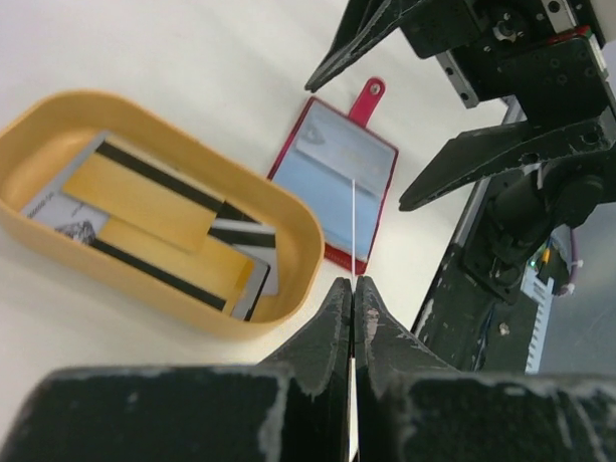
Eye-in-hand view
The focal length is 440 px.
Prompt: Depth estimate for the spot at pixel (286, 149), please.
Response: 0.375 m

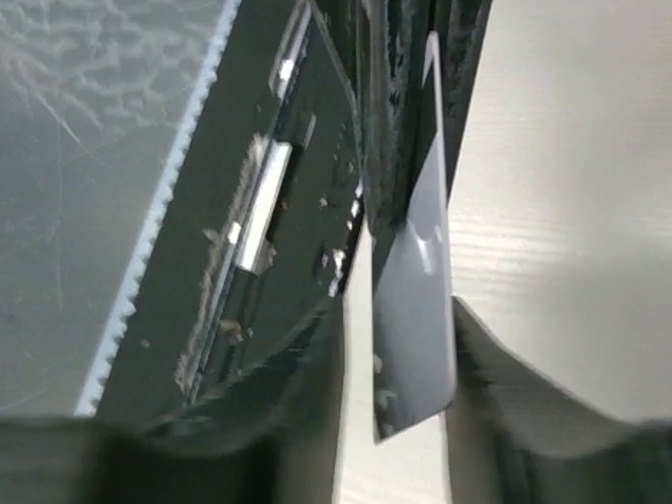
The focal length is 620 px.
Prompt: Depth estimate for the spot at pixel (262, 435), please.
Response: 0.068 m

